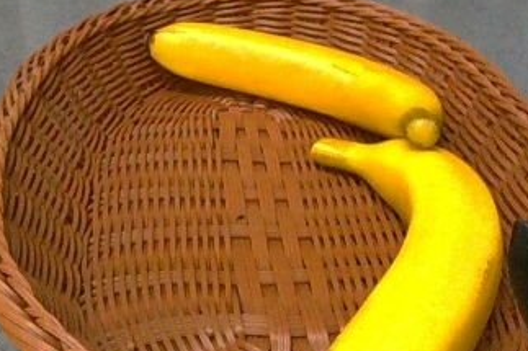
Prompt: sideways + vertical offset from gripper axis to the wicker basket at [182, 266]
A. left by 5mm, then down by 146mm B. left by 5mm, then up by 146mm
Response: A

